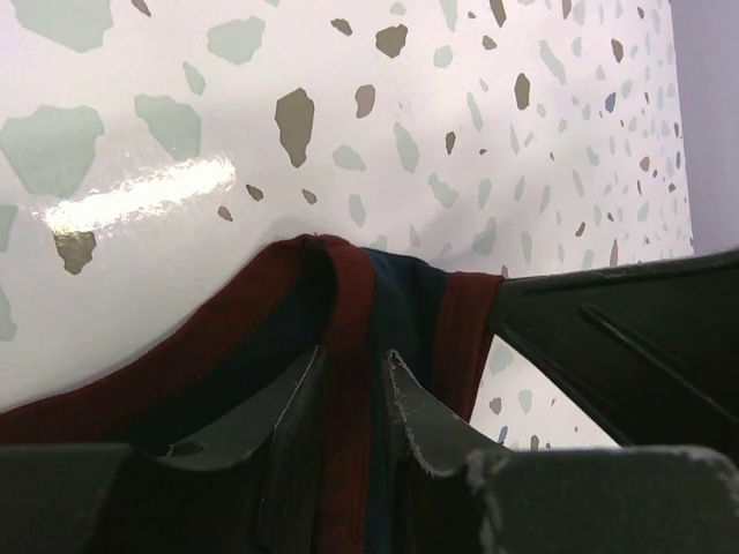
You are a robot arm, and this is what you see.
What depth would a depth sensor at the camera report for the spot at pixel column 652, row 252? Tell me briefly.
Somewhere near 362 millimetres.
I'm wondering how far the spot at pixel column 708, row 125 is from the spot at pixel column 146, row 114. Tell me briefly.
They're about 493 millimetres apart.
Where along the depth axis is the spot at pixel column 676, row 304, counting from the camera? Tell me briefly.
It's about 121 millimetres away.
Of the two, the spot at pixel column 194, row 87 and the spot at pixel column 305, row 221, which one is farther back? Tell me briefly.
The spot at pixel column 305, row 221, by depth.
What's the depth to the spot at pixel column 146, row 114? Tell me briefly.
Somewhere near 117 millimetres.
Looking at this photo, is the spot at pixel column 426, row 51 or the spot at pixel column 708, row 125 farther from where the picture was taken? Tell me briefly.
That would be the spot at pixel column 708, row 125.
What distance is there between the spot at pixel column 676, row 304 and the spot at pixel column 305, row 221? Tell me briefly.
Roughly 112 millimetres in a straight line.
